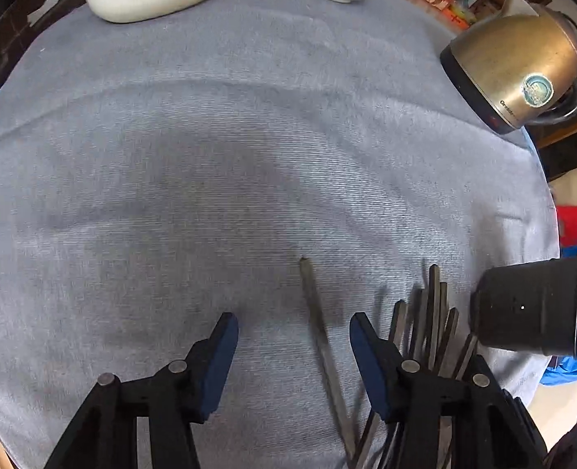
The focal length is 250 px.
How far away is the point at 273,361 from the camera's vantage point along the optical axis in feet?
0.376

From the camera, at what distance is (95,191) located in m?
0.108

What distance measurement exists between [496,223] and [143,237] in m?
0.281

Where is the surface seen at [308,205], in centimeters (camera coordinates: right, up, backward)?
(1.1, 1.5, -13.5)

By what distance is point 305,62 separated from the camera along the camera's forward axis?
0.519 feet

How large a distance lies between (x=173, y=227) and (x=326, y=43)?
19.2 centimetres

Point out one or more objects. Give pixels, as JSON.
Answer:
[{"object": "cup", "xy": [532, 308]}, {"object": "bronze kettle", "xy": [514, 70]}]

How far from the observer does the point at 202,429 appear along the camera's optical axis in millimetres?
97

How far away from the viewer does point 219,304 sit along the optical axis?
0.114 m

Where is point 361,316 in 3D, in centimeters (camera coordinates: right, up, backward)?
(3.3, -3.6, -10.6)

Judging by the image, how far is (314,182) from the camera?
13.8 cm

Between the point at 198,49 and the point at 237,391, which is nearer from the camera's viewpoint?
the point at 237,391

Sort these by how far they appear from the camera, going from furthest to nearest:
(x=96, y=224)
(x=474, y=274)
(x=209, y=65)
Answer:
(x=474, y=274) → (x=209, y=65) → (x=96, y=224)

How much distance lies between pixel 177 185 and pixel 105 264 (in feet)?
0.183

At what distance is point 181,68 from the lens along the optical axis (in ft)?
0.440

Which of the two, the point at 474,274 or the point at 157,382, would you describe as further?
the point at 474,274

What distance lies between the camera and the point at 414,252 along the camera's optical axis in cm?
14.7

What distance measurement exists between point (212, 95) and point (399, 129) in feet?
0.437
